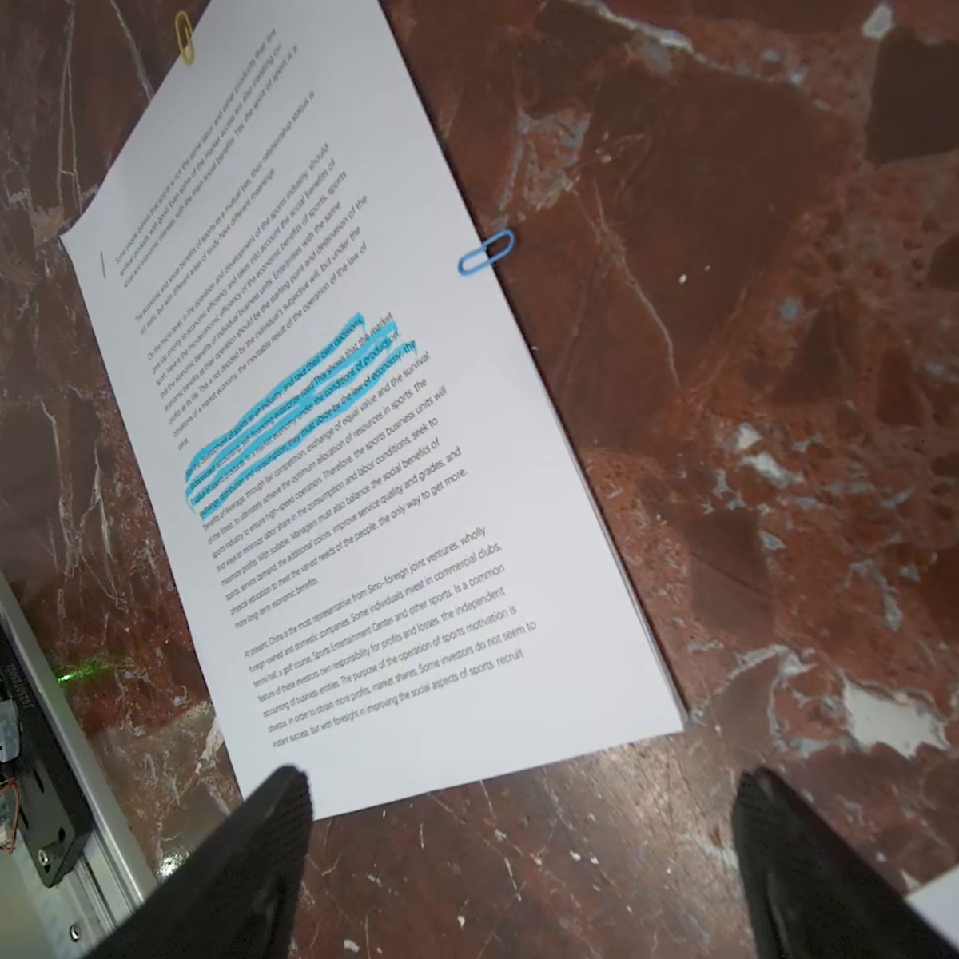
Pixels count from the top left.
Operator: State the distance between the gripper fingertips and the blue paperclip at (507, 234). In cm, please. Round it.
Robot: 14
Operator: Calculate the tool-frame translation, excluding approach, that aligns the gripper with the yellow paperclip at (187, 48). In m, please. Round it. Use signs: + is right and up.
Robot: (-0.14, 0.14)
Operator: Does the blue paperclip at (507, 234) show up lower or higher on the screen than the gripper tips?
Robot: higher
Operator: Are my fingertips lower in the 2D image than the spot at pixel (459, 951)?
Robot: no
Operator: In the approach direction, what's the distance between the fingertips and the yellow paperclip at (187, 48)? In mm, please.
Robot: 220
